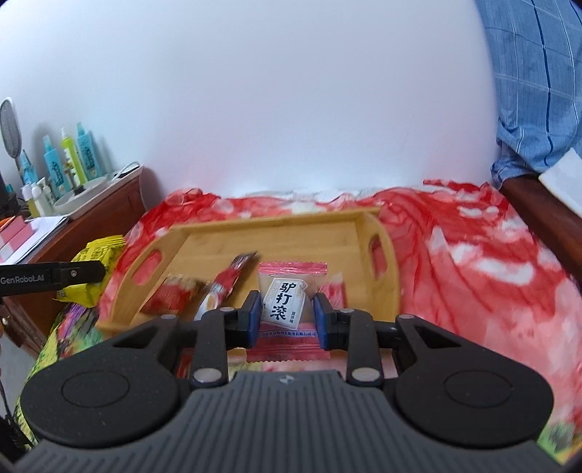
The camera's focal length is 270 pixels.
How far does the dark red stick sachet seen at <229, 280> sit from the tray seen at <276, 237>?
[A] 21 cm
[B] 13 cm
B
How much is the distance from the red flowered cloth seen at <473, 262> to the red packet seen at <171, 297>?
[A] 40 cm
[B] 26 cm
A
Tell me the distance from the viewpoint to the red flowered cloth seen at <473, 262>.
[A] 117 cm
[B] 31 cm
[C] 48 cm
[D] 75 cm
B
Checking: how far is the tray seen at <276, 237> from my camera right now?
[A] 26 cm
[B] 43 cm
B
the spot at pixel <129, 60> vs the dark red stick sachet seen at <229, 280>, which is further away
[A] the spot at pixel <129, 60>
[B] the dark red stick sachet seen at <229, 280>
A
